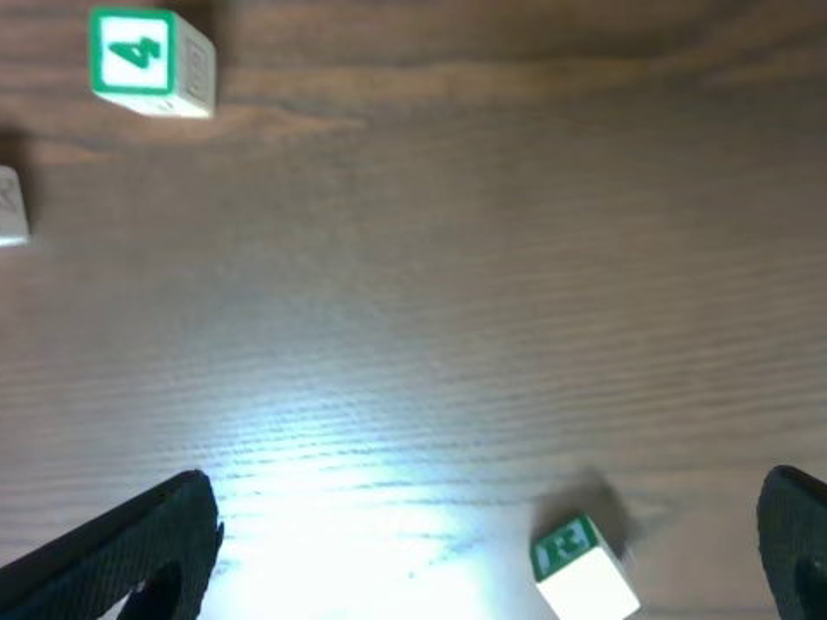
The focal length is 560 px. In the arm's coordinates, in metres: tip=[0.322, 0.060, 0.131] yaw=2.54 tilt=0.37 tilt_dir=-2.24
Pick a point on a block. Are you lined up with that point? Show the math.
Block: pixel (152, 57)
Spot straight below the gripper: (471, 370)
Offset right in the picture ≈ -0.112 m
Offset up in the picture ≈ 0.115 m
Picture right, in the arm's axes = (cos(yaw), sin(yaw)) = (cos(2.54), sin(2.54)) = (-0.824, 0.566)
Picture up, in the arm's axes = (-sin(yaw), cos(yaw)) = (-0.566, -0.824)
Move = offset right · picture right + offset up · picture up = -0.112 · (-0.824, 0.566) + 0.115 · (-0.566, -0.824) = (0.027, -0.158) m
New position = tip + move = (0.322, 0.060) + (0.027, -0.158) = (0.349, -0.098) m
Distance to move = √(0.027² + (-0.158)²) = 0.160 m
Lined up (within 0.02 m)? 0.160 ≥ 0.02, so no
